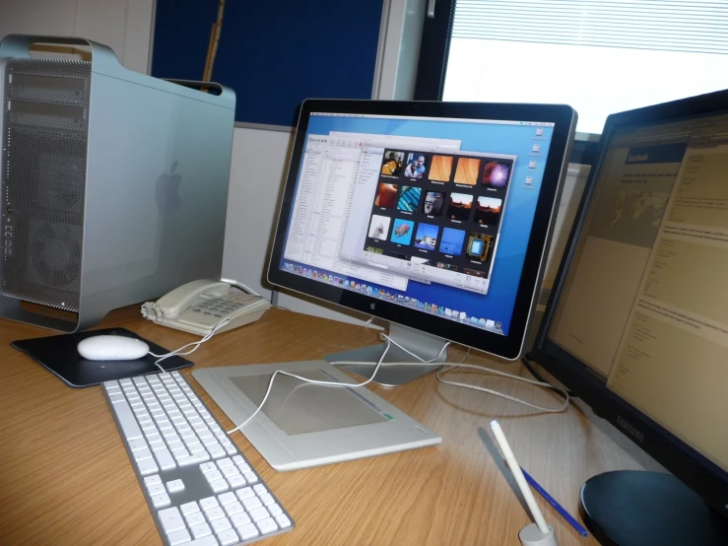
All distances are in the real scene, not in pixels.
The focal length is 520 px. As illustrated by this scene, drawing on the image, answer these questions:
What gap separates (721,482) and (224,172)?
1.00 meters

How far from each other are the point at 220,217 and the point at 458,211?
589 mm

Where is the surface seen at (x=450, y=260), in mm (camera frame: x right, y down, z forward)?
(130, -18, 785)

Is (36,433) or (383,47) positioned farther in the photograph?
(383,47)

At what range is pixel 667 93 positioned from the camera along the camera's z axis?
4.15 feet

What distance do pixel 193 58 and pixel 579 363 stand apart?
1.29 m

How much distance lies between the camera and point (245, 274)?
1.41 meters

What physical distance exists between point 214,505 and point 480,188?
1.79 feet

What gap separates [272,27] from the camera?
4.39ft

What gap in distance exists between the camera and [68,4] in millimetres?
1556

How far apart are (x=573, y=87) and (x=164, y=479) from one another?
1305 mm

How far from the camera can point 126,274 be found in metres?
0.91

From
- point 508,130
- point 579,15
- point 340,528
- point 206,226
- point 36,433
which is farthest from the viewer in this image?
point 579,15

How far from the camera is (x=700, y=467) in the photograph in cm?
45

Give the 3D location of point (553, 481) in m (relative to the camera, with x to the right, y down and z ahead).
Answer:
(0.22, 0.24, 0.60)

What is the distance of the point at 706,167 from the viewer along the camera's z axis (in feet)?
1.74

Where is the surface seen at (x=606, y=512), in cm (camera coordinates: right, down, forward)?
(24, 24, 53)

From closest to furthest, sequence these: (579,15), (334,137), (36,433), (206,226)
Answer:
(36,433)
(334,137)
(206,226)
(579,15)

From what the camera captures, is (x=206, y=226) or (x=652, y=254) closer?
(x=652, y=254)

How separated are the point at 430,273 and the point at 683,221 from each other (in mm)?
350

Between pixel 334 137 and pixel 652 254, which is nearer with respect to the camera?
pixel 652 254

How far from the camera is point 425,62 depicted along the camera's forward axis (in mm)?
1399

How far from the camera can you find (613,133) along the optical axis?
722 millimetres
